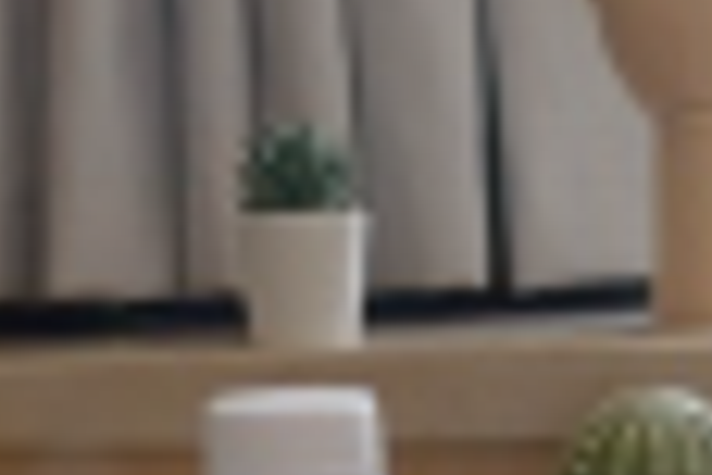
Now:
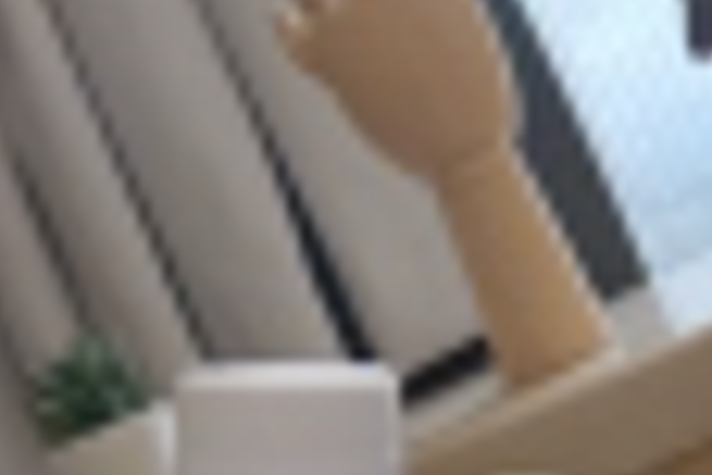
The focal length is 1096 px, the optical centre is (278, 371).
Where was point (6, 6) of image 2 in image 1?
out of view
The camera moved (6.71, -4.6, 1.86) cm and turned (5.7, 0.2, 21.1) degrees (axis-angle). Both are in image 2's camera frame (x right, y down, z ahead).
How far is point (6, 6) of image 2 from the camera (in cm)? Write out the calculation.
Match in image 1: out of view, so can't triangulate
Depth ~ 72.8 cm
